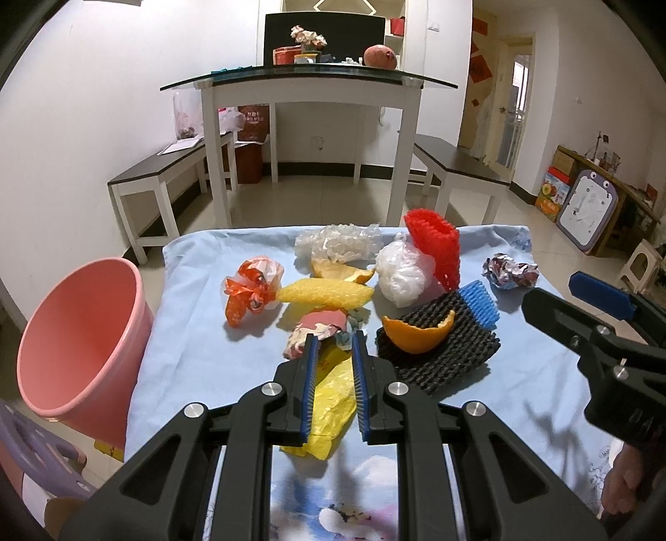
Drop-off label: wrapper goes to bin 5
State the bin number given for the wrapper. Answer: The wrapper goes to bin 5.
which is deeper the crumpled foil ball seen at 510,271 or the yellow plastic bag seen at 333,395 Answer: The crumpled foil ball.
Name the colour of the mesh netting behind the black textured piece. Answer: The mesh netting is red.
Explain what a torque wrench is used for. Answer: A torque wrench is used to tighten bolts or nuts to a set torque.
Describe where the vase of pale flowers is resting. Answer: The pale flowers are on top of the glass-topped dining table.
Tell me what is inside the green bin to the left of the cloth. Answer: The bin is pink, not green.
